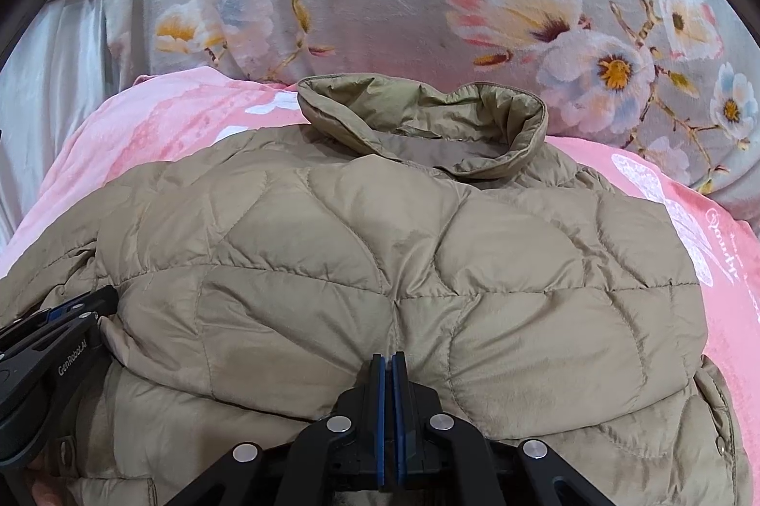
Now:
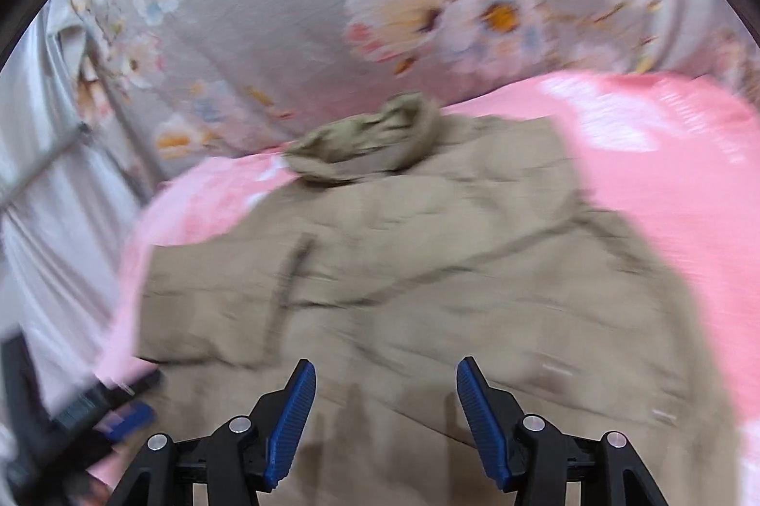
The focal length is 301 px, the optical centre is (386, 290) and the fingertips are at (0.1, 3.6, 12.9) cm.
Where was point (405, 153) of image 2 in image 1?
[499, 165]
